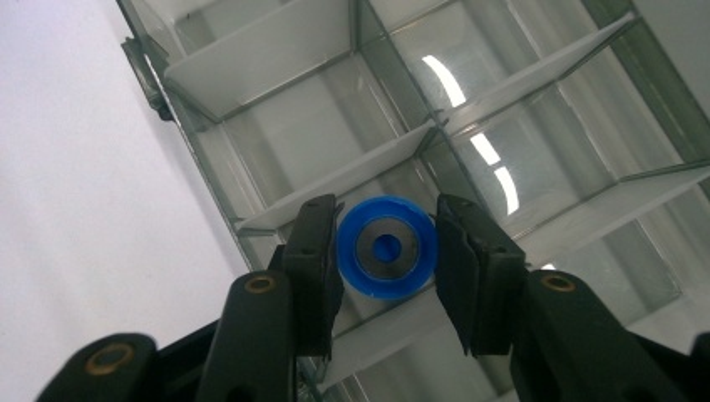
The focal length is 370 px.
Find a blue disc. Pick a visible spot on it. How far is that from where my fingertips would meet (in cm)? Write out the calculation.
Where the fingertips would meet: pixel (383, 222), depth ≈ 11.2 cm
Blue disc: pixel (387, 210), depth ≈ 9.2 cm
Ahead = object depth - fingertip depth = 9.2 - 11.2 = -2.0 cm
Right of the fingertips ≈ 0.0 cm
Down from the fingertips ≈ -0.4 cm
Total distance = √(ahead² + right² + down²) = √((-2.0)² + 0.0² + (-0.4)²) = 2.0 cm
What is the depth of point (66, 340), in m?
0.138
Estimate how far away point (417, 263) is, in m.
0.093
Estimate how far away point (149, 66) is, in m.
0.102
